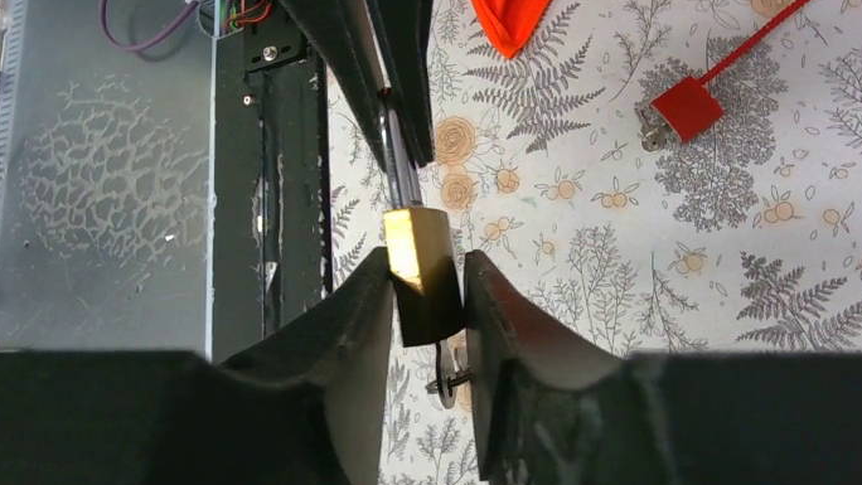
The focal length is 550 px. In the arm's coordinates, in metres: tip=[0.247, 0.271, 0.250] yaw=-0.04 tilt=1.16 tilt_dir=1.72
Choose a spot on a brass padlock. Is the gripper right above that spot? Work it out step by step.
Brass padlock: at (416, 241)
Spot straight below the gripper: (429, 262)
Error right in the picture ≈ 0.009 m (measured parallel to the ground, though from here the point appears left of the landing spot)
Error up in the picture ≈ 0.001 m
Picture right, in the arm's axes = (cos(yaw), sin(yaw)) = (cos(-0.04), sin(-0.04)) = (0.999, -0.040)
Picture up, in the arm's axes = (-sin(yaw), cos(yaw)) = (0.040, 0.999)
Move = error right · picture right + error up · picture up = 0.009 · (0.999, -0.040) + 0.001 · (0.040, 0.999) = (0.009, 0.001) m
New position = tip + move = (0.247, 0.271) + (0.009, 0.001) = (0.256, 0.272) m
Length of the move = √(0.009² + 0.001²) = 0.009 m
Lined up (within 0.02 m)? 0.009 < 0.02, so yes
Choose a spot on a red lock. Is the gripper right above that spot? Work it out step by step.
Red lock: at (688, 112)
Spot straight below the gripper: (429, 262)
Error right in the picture ≈ 0.080 m
Error up in the picture ≈ 0.114 m
Picture right, in the arm's axes = (cos(yaw), sin(yaw)) = (cos(-0.04), sin(-0.04)) = (0.999, -0.040)
Picture up, in the arm's axes = (-sin(yaw), cos(yaw)) = (0.040, 0.999)
Move = error right · picture right + error up · picture up = 0.080 · (0.999, -0.040) + 0.114 · (0.040, 0.999) = (0.084, 0.111) m
New position = tip + move = (0.247, 0.271) + (0.084, 0.111) = (0.331, 0.382) m
Length of the move = √(0.084² + 0.111²) = 0.139 m
Lined up (within 0.02 m)? 0.139 ≥ 0.02, so no
